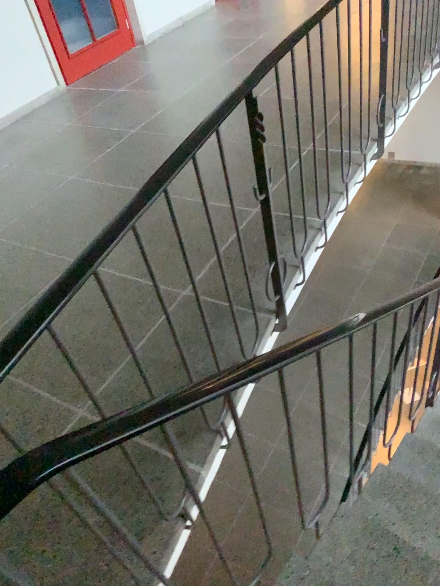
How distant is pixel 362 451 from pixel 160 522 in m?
0.74

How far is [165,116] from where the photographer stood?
3.72m

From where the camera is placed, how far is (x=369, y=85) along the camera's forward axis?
9.08ft

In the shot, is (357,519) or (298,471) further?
(357,519)

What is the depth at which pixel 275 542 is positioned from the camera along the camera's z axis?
134 centimetres

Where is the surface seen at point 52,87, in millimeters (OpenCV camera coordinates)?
(-1557, -1873, 4551)

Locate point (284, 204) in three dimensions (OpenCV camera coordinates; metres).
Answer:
(0.32, -0.41, 2.42)

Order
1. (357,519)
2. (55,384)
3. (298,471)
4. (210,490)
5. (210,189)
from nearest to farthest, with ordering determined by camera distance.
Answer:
(210,490) → (298,471) → (357,519) → (55,384) → (210,189)

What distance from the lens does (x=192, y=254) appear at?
2242 mm

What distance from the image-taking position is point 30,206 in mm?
3012

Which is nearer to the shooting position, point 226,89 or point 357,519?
point 357,519

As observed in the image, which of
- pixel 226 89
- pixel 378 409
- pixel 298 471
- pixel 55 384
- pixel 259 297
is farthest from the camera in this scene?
pixel 226 89

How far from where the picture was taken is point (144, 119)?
3.76 meters

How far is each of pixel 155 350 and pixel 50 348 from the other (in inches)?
18.4

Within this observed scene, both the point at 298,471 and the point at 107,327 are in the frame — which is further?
the point at 107,327

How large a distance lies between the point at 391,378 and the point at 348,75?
5.83 feet

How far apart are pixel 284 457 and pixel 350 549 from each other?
54cm

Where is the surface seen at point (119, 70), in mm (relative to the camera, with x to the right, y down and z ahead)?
(-993, -2152, 4840)

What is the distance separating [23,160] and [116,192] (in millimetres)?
1050

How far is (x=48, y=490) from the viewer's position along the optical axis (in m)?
1.46

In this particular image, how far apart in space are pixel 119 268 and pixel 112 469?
93 cm

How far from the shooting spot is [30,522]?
1425 millimetres

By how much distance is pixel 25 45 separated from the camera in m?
4.20
